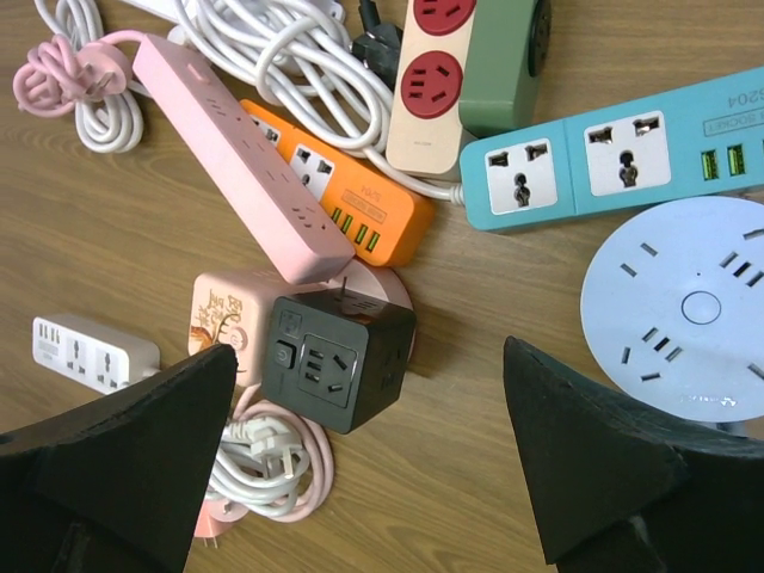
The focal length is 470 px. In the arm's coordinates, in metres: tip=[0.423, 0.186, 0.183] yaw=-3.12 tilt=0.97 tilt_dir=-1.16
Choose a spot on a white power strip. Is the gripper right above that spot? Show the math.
White power strip: at (104, 358)
Where the gripper would land: (497, 320)
Offset right in the picture ≈ -0.347 m
Offset up in the picture ≈ -0.042 m
Picture right, in the arm's axes = (cos(yaw), sin(yaw)) = (cos(-3.12), sin(-3.12)) = (-1.000, -0.022)
Picture up, in the arm's axes = (-sin(yaw), cos(yaw)) = (0.022, -1.000)
Move = offset right * picture right + offset up * picture up = -0.347 * (-1.000, -0.022) + (-0.042) * (0.022, -1.000) = (0.346, 0.050) m
Target = tip + move = (0.423, 0.186) + (0.346, 0.050) = (0.769, 0.236) m
Distance to move = sqrt(0.346^2 + 0.050^2) = 0.350 m
Lined up (within 0.02 m)? 0.350 >= 0.02, so no
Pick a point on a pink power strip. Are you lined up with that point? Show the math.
Pink power strip: at (306, 247)
Where the gripper would land: (497, 320)
Offset right in the picture ≈ -0.081 m
Offset up in the picture ≈ 0.042 m
Picture right, in the arm's axes = (cos(yaw), sin(yaw)) = (cos(-3.12), sin(-3.12)) = (-1.000, -0.022)
Picture up, in the arm's axes = (-sin(yaw), cos(yaw)) = (0.022, -1.000)
Move = offset right * picture right + offset up * picture up = -0.081 * (-1.000, -0.022) + 0.042 * (0.022, -1.000) = (0.082, -0.040) m
Target = tip + move = (0.423, 0.186) + (0.082, -0.040) = (0.505, 0.146) m
Distance to move = sqrt(0.082^2 + (-0.040)^2) = 0.091 m
Lined up (within 0.02 m)? 0.091 >= 0.02, so no
